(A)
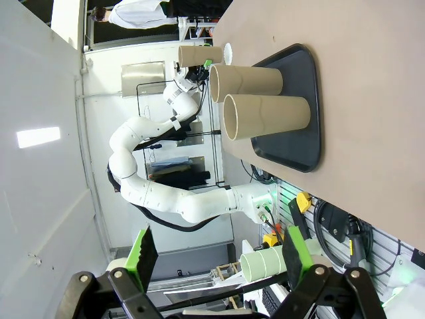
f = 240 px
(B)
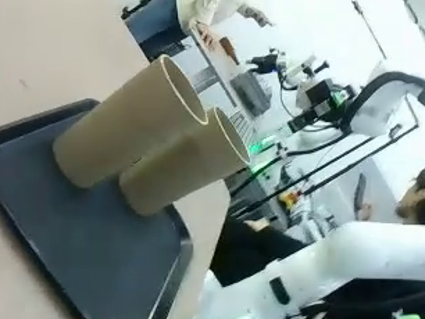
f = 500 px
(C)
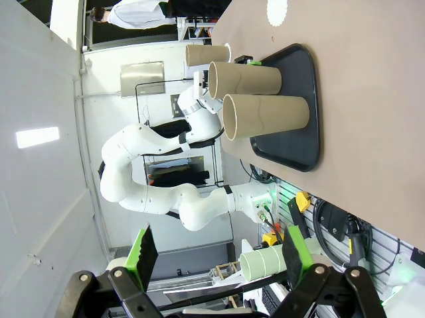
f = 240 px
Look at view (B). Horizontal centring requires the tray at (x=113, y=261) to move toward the right.
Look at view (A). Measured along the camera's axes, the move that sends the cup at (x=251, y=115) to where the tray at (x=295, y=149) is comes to 12.0 cm right, 4.9 cm down and 11.6 cm forward.
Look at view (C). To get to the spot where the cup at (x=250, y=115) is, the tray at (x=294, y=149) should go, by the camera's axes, 12.0 cm left, 4.9 cm up and 12.0 cm back.
